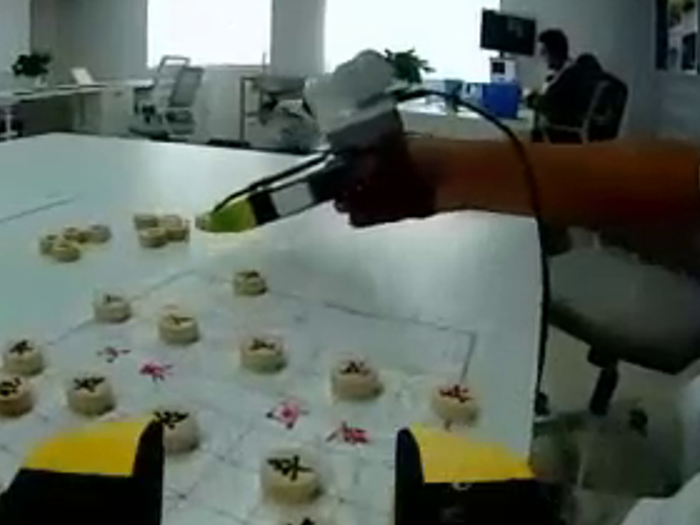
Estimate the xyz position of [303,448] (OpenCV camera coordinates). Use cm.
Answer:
(-2.0, 9.2, 24.9)

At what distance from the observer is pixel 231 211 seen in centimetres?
41.9

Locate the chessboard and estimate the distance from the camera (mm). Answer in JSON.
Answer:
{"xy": [251, 468], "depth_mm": 233}

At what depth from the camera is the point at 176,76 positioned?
3.974 meters

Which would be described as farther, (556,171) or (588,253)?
(588,253)

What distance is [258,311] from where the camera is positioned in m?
0.386

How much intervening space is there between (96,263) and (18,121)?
4131 mm

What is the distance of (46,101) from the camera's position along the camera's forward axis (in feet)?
11.981

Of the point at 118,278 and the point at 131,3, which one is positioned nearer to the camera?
the point at 118,278

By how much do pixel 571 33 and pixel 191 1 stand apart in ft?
13.040

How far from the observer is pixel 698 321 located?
853 millimetres

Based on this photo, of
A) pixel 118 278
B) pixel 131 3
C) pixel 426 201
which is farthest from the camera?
pixel 131 3

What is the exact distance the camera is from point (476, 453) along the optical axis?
108 millimetres

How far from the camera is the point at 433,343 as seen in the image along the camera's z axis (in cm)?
35.9

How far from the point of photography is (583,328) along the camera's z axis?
900mm

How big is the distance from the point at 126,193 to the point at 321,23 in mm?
4534

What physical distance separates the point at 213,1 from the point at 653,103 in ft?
14.782

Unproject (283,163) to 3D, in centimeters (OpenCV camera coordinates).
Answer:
(-11.7, -17.5, 92.5)
